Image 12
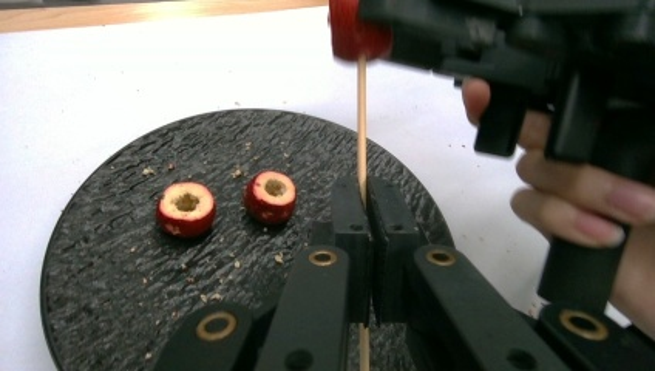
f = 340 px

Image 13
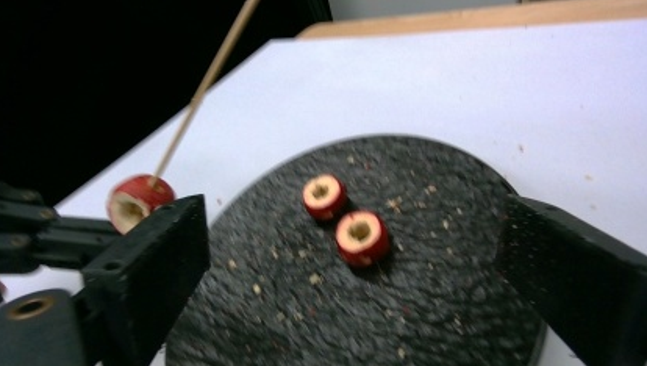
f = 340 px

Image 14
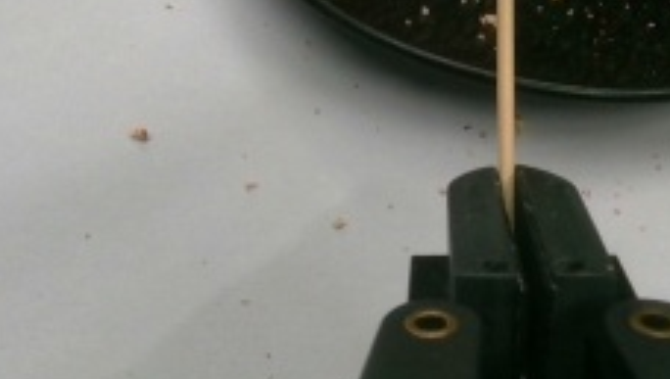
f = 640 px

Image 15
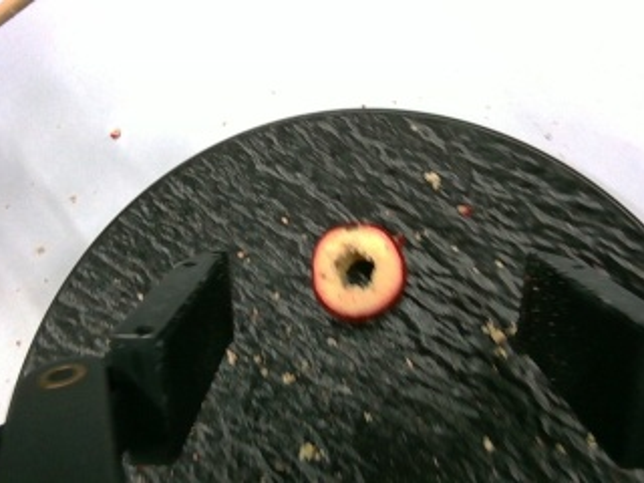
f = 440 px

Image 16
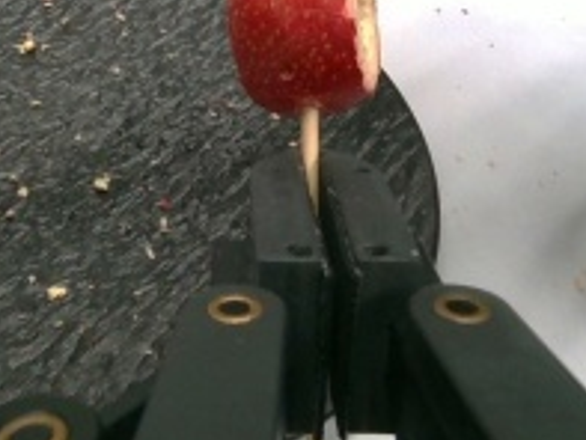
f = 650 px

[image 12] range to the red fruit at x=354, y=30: 4.0 inches
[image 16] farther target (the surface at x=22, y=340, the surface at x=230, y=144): The surface at x=230, y=144
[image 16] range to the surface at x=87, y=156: 7.6 inches
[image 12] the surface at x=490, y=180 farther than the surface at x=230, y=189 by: 3.1 inches
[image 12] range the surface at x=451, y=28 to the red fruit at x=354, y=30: 1.1 inches
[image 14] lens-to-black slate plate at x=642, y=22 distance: 6.8 inches
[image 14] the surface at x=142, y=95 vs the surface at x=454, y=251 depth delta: 3.9 inches
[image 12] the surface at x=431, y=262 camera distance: 2.7 inches
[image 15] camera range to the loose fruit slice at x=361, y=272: 5.1 inches
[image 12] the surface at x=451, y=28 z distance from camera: 3.8 inches
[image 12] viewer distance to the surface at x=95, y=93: 10.1 inches
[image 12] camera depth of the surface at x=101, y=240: 6.3 inches
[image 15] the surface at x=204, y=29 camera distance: 7.7 inches
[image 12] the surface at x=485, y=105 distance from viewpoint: 5.7 inches
